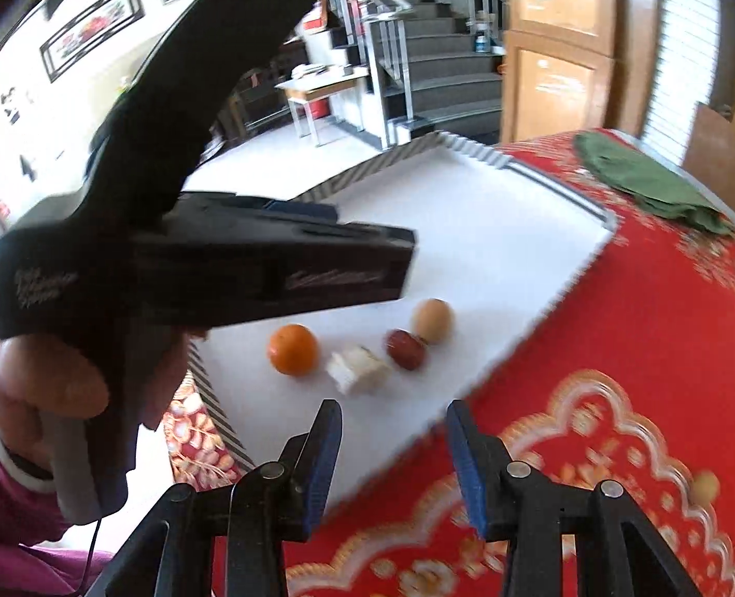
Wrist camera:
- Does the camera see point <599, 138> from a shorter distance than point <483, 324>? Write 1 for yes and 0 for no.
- 0
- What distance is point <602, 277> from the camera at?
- Approx. 8.0 inches.
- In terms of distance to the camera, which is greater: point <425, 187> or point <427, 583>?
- Point <425, 187>.
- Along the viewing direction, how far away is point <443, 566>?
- Approx. 4.4 inches.
